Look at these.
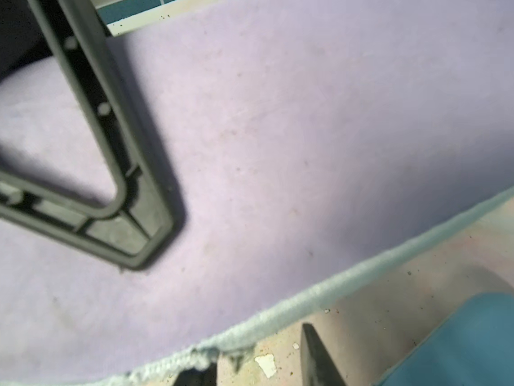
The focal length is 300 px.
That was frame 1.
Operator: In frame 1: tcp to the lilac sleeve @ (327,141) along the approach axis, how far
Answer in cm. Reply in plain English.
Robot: About 1.1 cm along the axis.
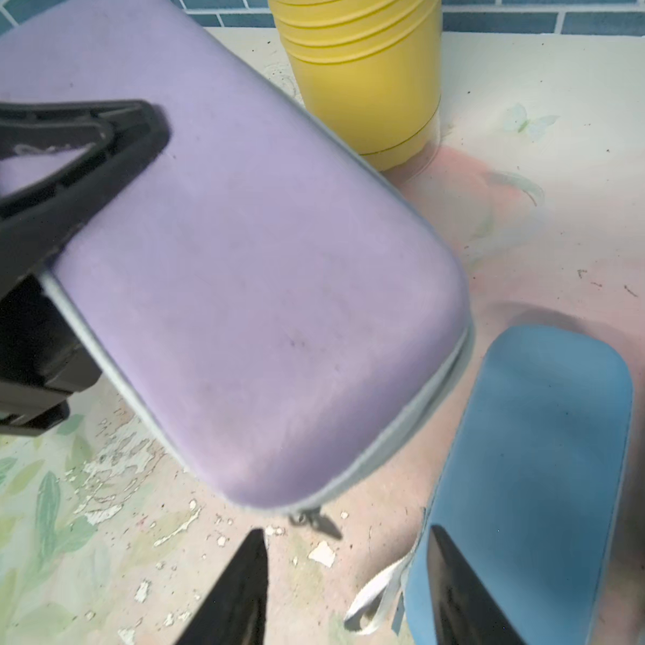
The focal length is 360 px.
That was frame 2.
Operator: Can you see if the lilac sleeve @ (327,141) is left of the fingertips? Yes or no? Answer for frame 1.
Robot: no
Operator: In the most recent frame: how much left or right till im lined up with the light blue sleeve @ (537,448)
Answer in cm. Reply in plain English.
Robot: 10.3 cm to the right.
